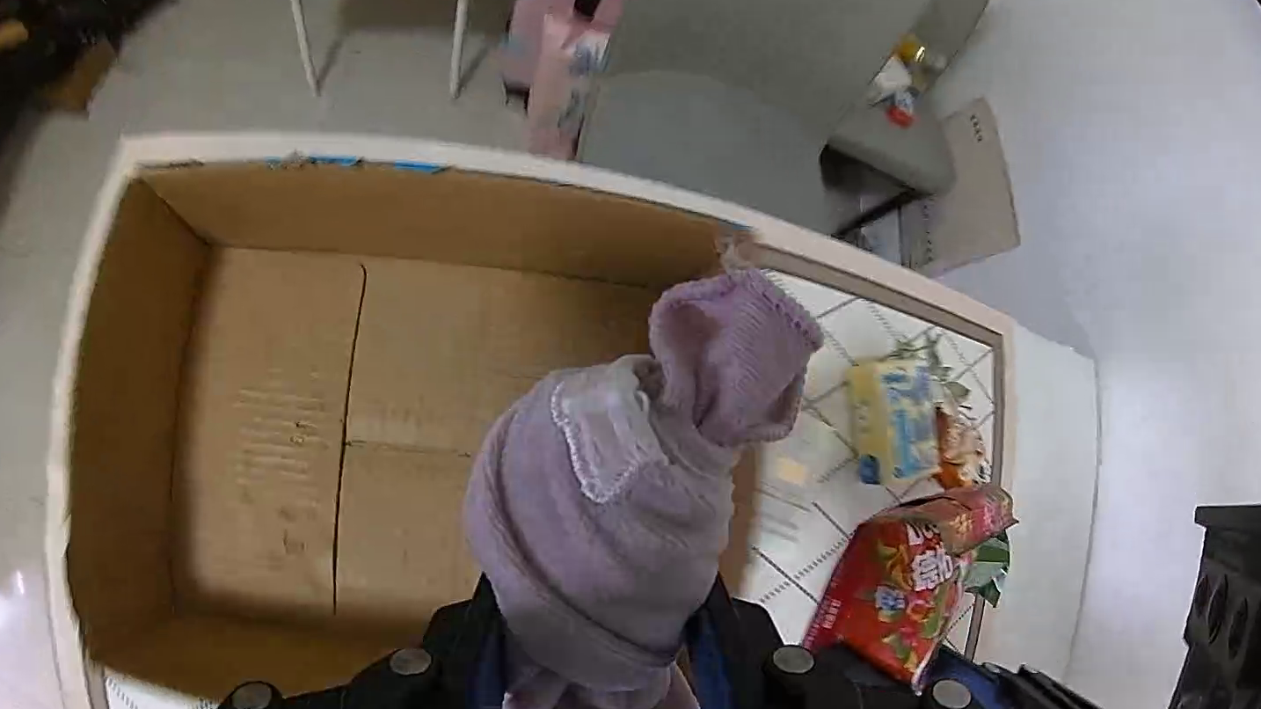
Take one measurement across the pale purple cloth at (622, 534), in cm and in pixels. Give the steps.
Real size ≈ 4.7 cm
Edge pixels: (469, 488), (716, 563)
Apparent size = sqrt((716 - 469)^2 + (563 - 488)^2) = 258 px
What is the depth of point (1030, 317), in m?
0.719
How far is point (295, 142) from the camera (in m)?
0.316
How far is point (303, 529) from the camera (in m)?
0.298
